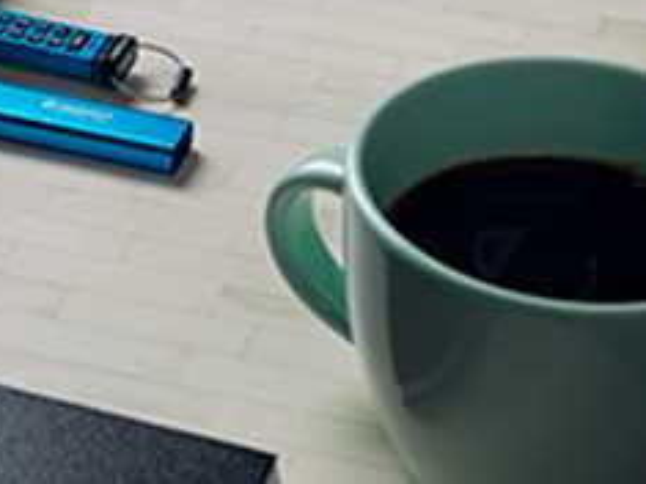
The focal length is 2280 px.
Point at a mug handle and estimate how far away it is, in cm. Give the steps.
Position in the image: (306, 237)
Opposite edges: (301, 160), (333, 331)
Size in pixels = sqrt((333 - 301)^2 + (331 - 160)^2) = 174 px
Physical size: about 4.3 cm
Distance from the camera = focal length * physical size / size in pixels = 2280 * 4.3 / 174 = 56.3 cm
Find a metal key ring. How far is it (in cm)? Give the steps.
Position in the image: (174, 86)
Opposite edges: (111, 83), (193, 75)
Size in pixels = sqrt((193 - 111)^2 + (83 - 75)^2) = 82 px
Physical size: about 2.5 cm
Distance from the camera = focal length * physical size / size in pixels = 2280 * 2.5 / 82 = 69.5 cm
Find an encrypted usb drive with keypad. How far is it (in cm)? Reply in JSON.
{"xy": [37, 42], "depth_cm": 69.4}
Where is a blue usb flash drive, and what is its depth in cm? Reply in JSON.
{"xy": [75, 125], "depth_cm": 65.3}
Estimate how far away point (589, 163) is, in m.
0.557
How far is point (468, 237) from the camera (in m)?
0.533
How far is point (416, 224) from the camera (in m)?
0.538
